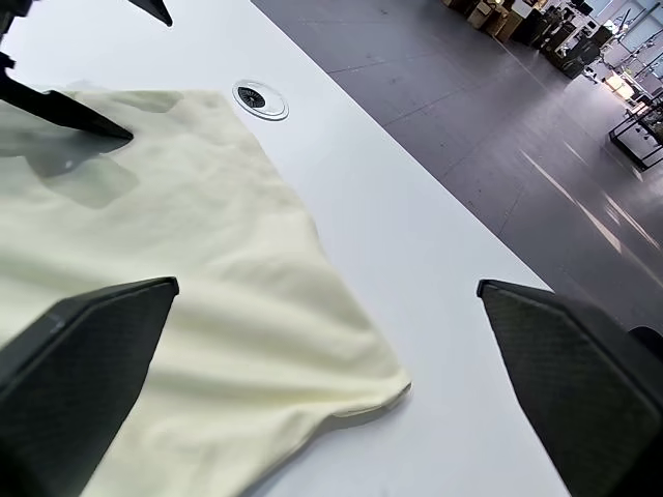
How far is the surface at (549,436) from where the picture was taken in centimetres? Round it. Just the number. 7
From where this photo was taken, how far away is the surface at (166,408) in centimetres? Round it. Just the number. 16
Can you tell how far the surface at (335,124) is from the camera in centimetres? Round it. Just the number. 37
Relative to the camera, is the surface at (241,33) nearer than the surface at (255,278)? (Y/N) N.
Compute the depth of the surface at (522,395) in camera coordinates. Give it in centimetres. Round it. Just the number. 8
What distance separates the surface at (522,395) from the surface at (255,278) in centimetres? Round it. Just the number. 18
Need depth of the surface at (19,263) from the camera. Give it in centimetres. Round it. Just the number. 16
